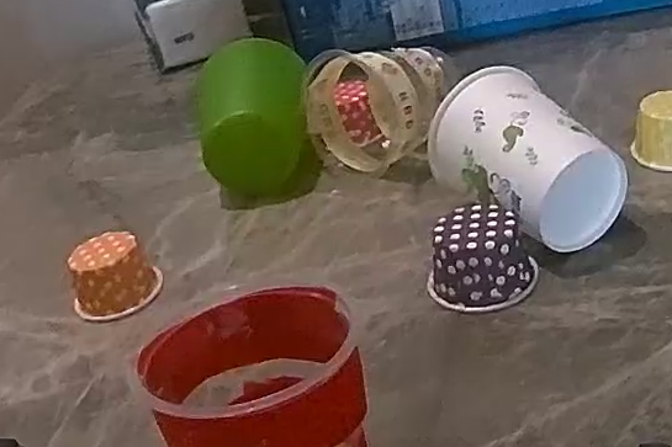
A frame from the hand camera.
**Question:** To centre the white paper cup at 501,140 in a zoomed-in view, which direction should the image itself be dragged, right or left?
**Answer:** Left.

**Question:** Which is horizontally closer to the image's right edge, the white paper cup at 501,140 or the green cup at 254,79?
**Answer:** The white paper cup.

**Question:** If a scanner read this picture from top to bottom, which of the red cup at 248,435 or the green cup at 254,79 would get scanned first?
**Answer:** The green cup.

